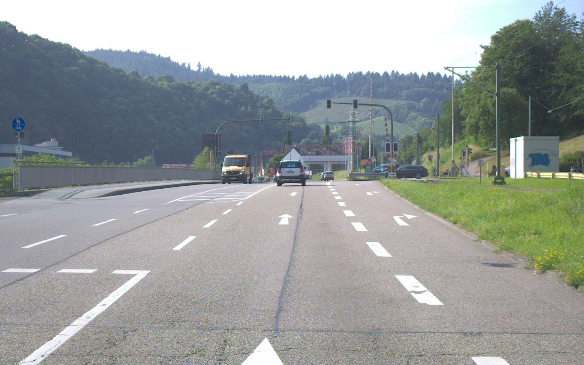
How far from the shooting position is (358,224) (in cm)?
2326

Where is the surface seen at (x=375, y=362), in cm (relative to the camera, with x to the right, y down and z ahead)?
(64, 136, 776)

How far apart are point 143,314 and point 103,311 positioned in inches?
16.6

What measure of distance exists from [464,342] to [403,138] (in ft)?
232

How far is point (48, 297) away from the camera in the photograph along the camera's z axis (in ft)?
35.3

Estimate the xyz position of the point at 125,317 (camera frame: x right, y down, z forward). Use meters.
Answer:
(-1.52, 1.27, 9.59)

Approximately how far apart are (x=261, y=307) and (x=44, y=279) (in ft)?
10.3

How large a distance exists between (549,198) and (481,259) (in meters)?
7.62

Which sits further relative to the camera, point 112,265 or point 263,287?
point 112,265

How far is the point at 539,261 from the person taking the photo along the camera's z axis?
15.7 meters

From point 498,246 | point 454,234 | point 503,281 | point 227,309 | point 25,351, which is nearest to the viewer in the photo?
point 25,351

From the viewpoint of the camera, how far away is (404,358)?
7.89 meters

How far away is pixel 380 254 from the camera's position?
16580 mm

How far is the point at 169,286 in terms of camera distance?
1188 cm

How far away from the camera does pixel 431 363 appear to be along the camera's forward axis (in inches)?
306

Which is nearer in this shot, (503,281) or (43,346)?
(43,346)

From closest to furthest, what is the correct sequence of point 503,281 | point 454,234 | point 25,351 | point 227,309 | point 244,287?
point 25,351, point 227,309, point 244,287, point 503,281, point 454,234

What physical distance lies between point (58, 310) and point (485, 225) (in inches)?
530

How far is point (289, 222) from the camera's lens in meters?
23.8

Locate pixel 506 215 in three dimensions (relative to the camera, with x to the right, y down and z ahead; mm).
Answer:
(4660, 788, 22470)

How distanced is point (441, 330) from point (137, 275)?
4.77 metres

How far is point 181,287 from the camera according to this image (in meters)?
11.8
